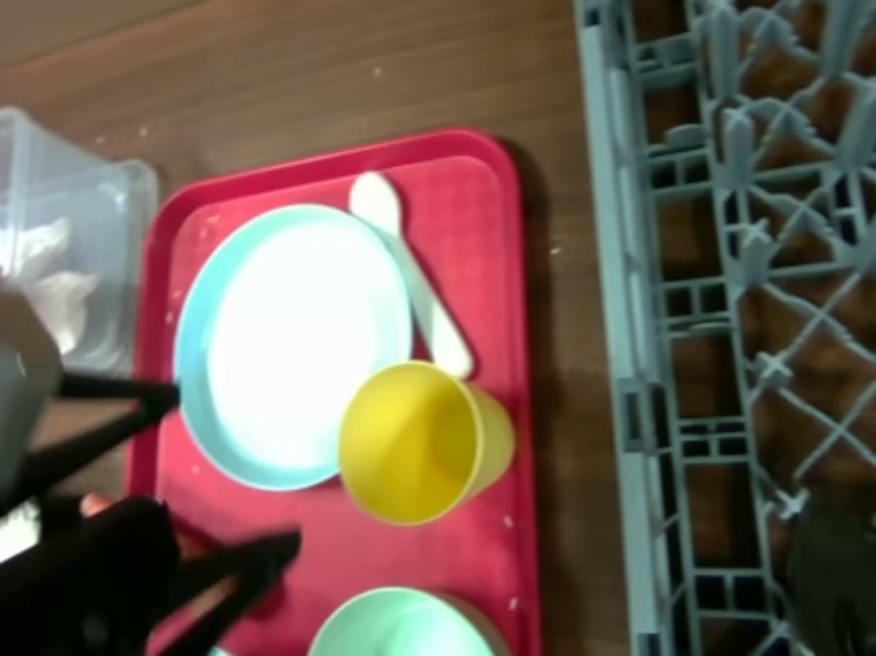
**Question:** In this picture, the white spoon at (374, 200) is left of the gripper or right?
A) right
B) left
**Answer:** B

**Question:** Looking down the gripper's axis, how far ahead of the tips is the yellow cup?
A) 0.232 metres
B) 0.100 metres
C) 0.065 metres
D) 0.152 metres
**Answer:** A

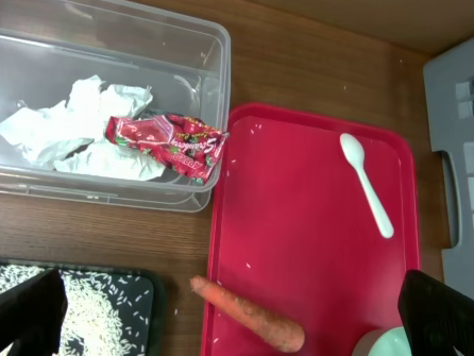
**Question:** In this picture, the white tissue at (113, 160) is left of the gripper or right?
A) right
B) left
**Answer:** B

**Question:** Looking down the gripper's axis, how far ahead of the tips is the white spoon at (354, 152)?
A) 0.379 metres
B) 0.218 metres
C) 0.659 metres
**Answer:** A

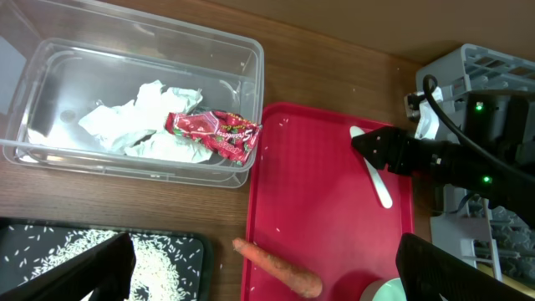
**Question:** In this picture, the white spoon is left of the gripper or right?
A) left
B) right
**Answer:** B

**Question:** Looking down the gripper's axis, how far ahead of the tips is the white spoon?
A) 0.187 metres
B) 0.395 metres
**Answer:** B

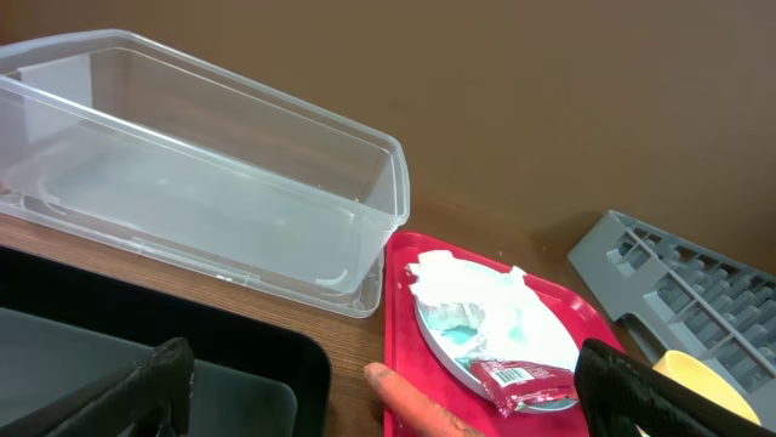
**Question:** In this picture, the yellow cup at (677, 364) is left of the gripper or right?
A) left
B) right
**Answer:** B

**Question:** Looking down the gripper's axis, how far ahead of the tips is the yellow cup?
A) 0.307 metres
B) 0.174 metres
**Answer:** B

